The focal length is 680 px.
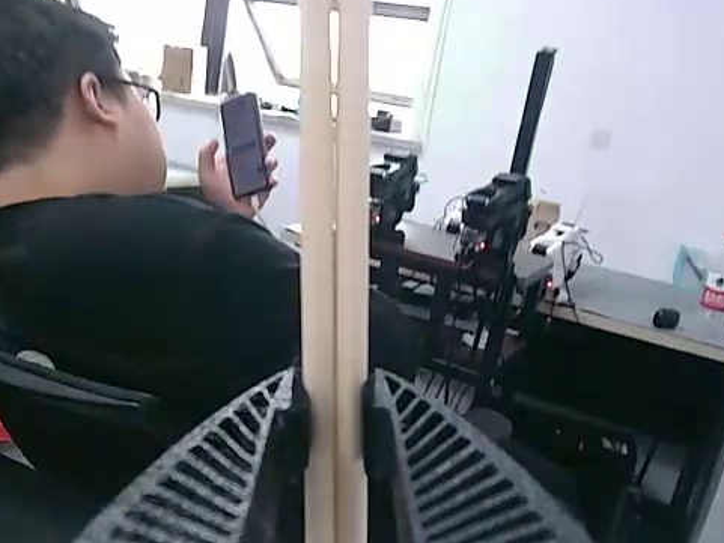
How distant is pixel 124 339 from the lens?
1.549 ft

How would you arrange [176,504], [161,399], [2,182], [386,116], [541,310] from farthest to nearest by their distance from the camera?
[386,116]
[541,310]
[2,182]
[161,399]
[176,504]

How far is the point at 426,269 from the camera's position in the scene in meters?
0.97

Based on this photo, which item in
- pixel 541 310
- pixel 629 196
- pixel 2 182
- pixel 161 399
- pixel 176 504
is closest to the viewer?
pixel 176 504

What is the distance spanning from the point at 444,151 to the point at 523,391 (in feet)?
1.78

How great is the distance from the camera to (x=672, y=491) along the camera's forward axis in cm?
117.9

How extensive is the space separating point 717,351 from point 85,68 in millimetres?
913

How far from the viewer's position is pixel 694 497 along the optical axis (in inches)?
45.51

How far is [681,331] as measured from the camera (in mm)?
1033

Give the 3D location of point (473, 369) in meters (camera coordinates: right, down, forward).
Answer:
(0.161, 0.142, 0.984)

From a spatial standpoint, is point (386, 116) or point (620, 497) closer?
point (620, 497)

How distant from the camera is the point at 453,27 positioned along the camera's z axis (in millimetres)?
1418

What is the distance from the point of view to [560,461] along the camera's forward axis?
1.21m

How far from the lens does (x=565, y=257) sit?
1093 mm

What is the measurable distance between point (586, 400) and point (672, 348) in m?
0.21

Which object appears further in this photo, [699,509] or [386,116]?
[386,116]

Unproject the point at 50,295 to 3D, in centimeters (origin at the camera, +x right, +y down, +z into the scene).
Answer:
(-21.7, 1.7, 48.2)

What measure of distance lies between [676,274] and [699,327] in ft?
0.69

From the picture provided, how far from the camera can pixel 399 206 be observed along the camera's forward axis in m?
0.99

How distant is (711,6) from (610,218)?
40.3 cm

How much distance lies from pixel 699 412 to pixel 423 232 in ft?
1.79

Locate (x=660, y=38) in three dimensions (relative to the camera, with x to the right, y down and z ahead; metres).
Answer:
(0.539, -0.422, 1.229)

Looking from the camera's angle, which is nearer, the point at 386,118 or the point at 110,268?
the point at 110,268
